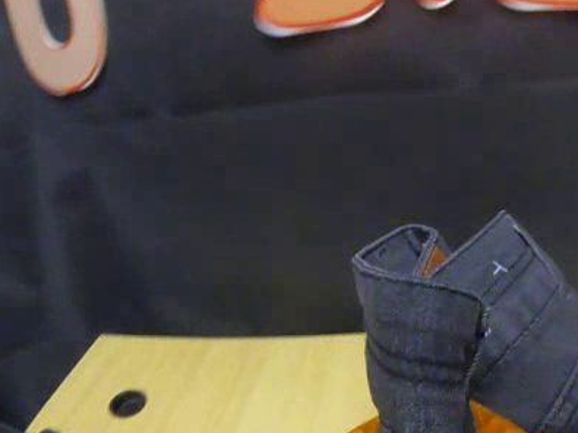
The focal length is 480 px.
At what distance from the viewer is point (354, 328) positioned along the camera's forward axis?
0.577 metres

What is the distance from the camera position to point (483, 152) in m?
0.449

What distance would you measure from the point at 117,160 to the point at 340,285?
1.079 ft

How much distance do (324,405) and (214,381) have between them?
0.141 m

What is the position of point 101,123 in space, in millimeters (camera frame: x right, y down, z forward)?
(-241, -127, 547)

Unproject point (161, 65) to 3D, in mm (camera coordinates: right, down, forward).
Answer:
(-152, -187, 491)

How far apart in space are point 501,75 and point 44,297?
713 millimetres

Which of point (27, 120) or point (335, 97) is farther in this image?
point (27, 120)

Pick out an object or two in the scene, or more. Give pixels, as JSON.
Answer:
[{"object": "jeans", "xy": [451, 363]}]

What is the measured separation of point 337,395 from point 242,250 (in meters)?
0.230

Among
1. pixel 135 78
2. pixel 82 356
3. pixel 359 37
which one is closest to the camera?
pixel 359 37

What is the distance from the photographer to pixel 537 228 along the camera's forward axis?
0.465 meters

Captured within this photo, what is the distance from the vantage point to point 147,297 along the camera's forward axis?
2.112 feet

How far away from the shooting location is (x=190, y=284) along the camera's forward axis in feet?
2.016

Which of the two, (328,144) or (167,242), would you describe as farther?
(167,242)

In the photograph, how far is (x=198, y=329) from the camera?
0.638 meters

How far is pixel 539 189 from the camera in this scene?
447 mm

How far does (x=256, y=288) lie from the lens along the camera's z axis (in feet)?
1.924
